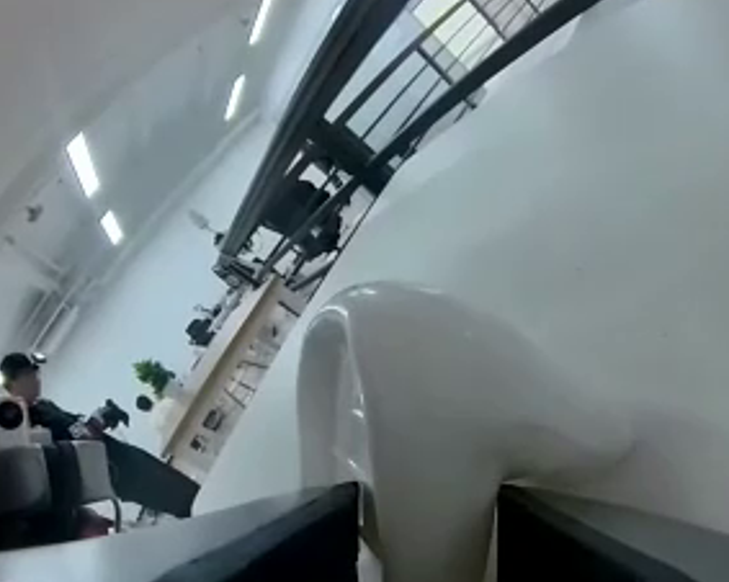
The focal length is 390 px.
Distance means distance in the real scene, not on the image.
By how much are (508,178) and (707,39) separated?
0.594 ft

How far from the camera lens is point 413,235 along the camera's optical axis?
40.3cm

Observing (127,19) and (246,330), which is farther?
(127,19)

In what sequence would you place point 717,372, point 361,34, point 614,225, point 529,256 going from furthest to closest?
point 361,34 > point 529,256 > point 614,225 > point 717,372

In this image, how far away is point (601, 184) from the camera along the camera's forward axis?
19.0 centimetres

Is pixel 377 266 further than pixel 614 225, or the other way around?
pixel 377 266

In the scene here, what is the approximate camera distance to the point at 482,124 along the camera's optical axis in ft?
1.516

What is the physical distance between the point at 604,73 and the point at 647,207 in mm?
202

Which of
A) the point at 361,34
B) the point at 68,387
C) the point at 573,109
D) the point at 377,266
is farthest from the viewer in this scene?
the point at 68,387

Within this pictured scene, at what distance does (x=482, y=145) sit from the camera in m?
0.406

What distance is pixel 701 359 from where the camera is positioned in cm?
9.3

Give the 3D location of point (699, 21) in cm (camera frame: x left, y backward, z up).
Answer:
(-23.9, -19.2, 20.8)

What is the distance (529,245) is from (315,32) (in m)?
7.173

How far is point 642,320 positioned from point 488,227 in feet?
0.538

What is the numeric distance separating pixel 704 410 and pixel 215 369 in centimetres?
168.3

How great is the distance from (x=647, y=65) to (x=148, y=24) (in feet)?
11.233

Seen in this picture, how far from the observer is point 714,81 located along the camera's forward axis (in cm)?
15.3

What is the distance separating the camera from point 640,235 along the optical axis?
14.5 cm

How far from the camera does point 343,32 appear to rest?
659mm

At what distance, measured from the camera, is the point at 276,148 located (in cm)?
110.2

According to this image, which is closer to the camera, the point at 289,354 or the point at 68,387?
the point at 289,354

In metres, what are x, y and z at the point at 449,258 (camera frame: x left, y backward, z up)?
(-0.065, -0.296, 0.025)

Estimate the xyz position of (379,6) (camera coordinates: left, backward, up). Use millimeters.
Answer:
(-12, -579, 479)
